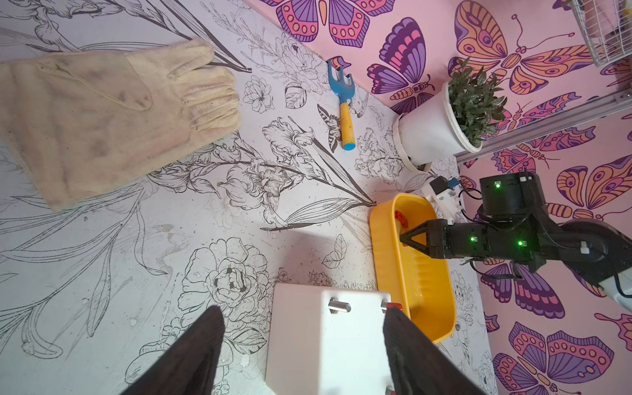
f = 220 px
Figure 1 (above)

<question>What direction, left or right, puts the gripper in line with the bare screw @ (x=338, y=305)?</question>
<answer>right</answer>
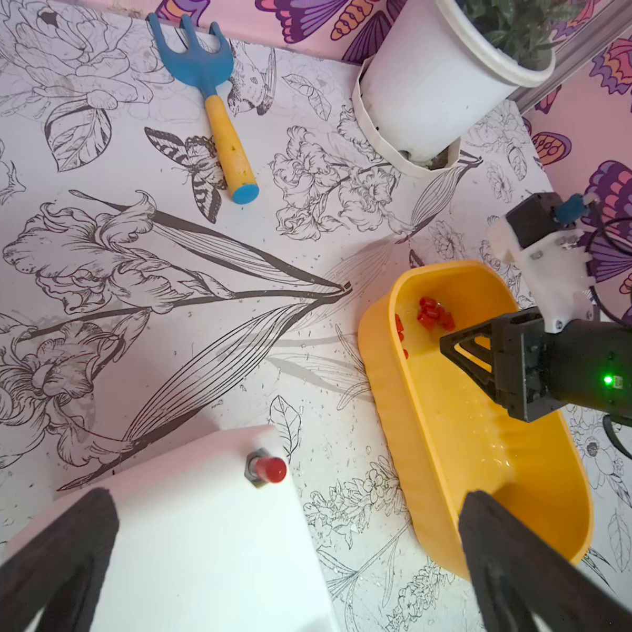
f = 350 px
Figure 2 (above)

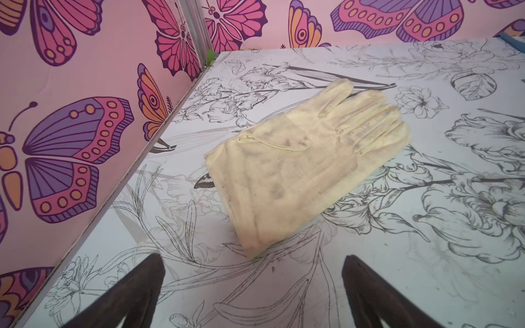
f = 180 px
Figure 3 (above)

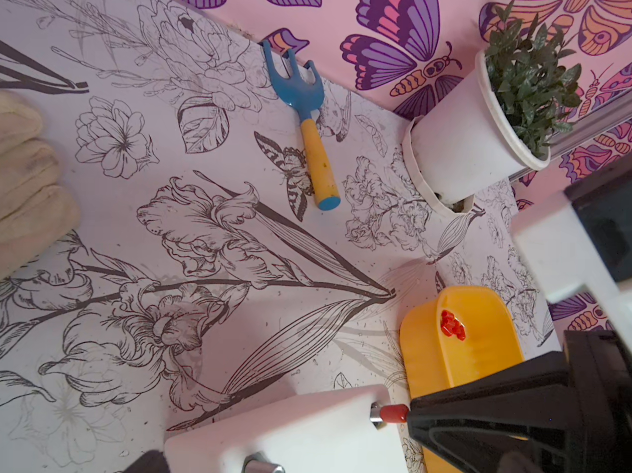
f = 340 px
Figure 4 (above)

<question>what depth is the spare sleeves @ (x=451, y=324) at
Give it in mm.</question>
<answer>~450 millimetres</answer>
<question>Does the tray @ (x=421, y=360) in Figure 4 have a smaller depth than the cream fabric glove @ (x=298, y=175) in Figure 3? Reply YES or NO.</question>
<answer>NO</answer>
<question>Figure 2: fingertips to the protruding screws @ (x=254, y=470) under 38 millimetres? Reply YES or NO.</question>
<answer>NO</answer>
